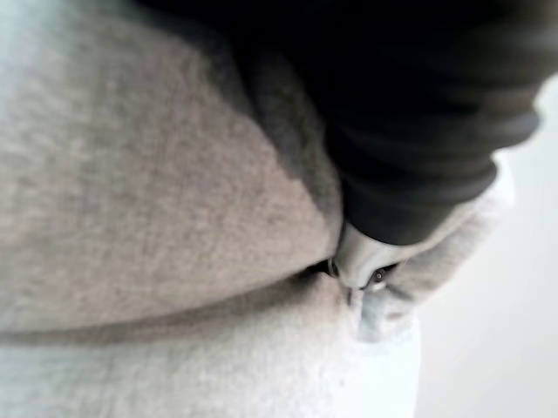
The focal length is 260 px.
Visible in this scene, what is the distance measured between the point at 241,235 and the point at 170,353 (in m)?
0.04

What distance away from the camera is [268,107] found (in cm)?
6.1

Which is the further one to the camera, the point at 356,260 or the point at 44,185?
the point at 356,260

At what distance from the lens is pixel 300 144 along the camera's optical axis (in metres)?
0.07

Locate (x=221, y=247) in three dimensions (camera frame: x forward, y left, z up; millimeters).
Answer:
(65, 16, -8)

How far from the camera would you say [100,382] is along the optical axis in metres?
0.06

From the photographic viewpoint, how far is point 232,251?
6.6 cm

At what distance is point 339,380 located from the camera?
9.5 centimetres

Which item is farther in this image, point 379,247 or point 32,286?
point 379,247

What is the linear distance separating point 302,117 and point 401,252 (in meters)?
0.05

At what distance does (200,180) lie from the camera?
0.06 meters

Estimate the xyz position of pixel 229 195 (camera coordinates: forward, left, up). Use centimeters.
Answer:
(6.2, 1.3, 0.5)

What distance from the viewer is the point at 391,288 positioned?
0.10m

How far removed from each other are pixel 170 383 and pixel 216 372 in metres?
0.01

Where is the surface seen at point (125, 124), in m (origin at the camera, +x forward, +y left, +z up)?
(0.050, 0.030, 0.018)

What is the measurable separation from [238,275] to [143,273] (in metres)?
0.02

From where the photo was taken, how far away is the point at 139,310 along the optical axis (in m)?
0.06

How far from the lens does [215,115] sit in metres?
0.06

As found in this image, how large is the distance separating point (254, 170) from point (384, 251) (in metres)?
0.04
